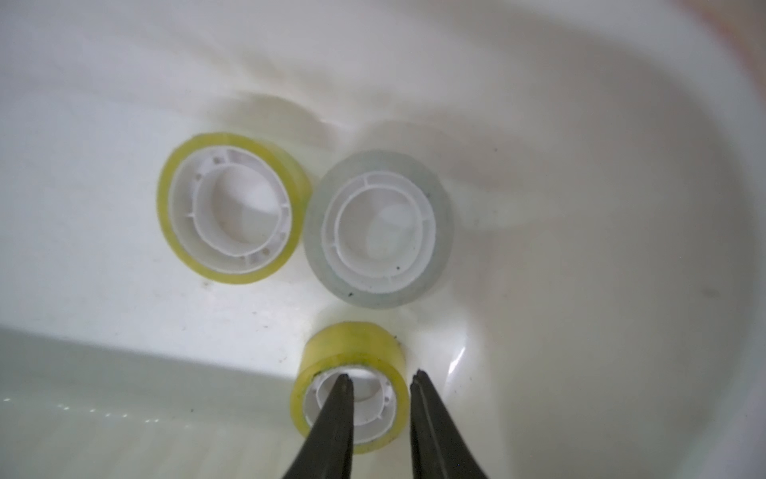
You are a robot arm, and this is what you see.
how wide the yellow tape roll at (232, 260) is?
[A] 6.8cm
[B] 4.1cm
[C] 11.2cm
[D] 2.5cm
[B]

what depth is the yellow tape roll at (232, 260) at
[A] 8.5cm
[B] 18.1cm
[A]

